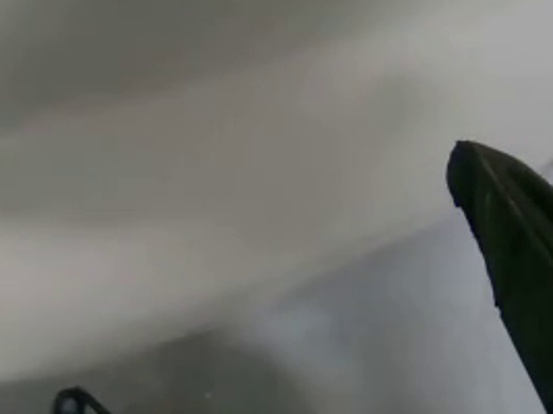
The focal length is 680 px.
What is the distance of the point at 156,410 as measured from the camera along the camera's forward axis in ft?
2.312

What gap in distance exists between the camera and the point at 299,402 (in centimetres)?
68.4

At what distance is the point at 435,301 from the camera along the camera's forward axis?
679 mm

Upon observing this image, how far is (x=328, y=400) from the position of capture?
0.680 meters

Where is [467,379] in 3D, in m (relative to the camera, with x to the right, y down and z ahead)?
(0.167, 0.156, 0.664)

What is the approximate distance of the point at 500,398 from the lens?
25.89 inches

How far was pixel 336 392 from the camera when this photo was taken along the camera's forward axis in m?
0.680

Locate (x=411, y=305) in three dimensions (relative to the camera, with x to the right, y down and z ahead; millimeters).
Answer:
(123, 93, 682)

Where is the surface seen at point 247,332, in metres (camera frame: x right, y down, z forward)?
(-0.033, 0.127, 0.704)

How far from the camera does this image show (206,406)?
69.7 cm

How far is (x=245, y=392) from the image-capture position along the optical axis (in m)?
0.694

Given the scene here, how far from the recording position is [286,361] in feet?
2.269
